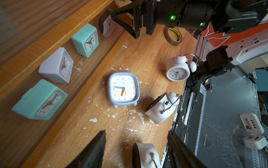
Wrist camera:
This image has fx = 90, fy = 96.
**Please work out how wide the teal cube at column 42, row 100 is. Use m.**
0.066

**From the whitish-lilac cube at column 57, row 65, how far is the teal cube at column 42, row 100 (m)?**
0.064

